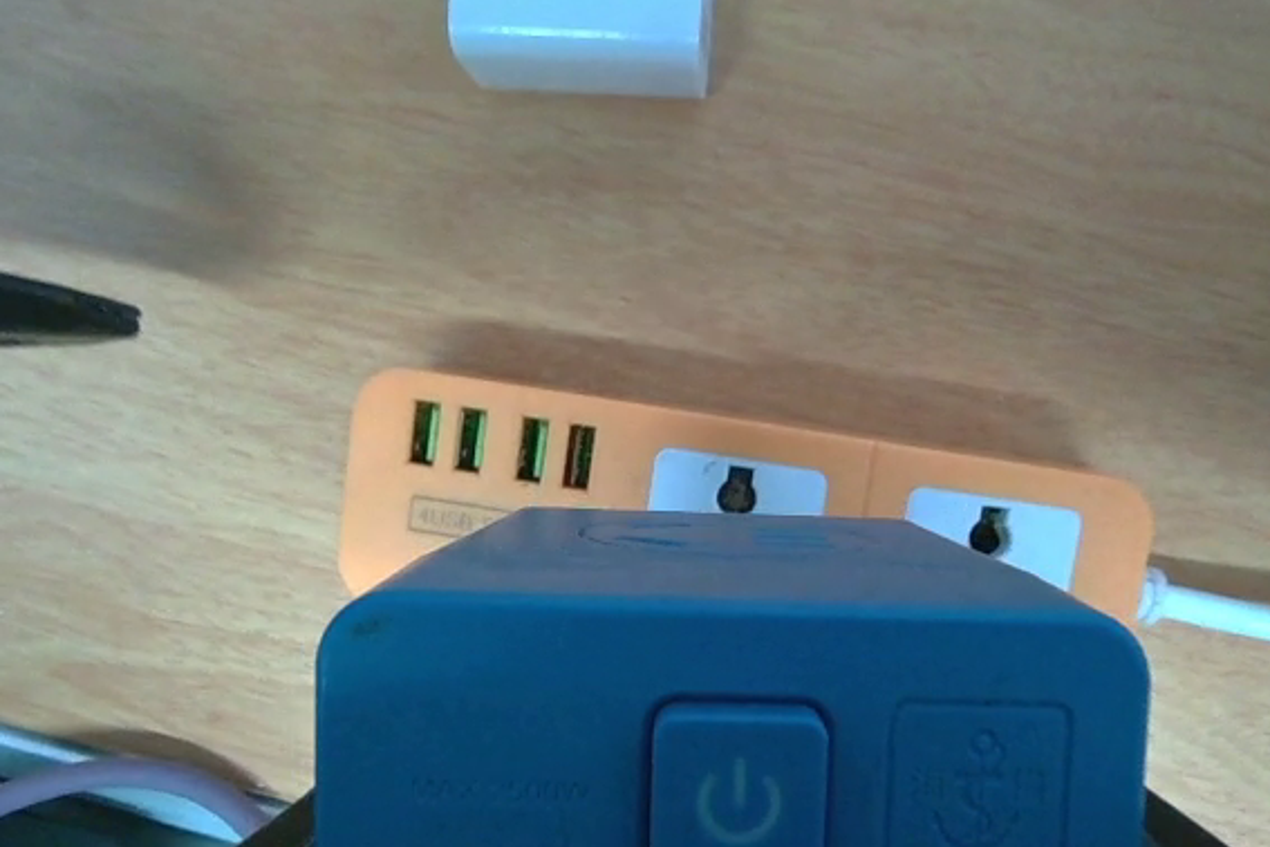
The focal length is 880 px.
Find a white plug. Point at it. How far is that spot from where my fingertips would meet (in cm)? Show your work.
Where the fingertips would meet: at (716, 780), depth ~ 9.5 cm
White plug: at (554, 14), depth ~ 17.0 cm
Ahead = object depth - fingertip depth = 17.0 - 9.5 = 7.5 cm
Right of the fingertips ~ -3.1 cm
Down from the fingertips ~ -12.2 cm
Total distance = sqrt(ahead**2 + right**2 + down**2) = sqrt(7.5**2 + (-3.1)**2 + (-12.2)**2) = 14.7 cm
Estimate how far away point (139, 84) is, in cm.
20.3
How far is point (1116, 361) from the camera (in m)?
0.197
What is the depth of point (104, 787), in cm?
21.0
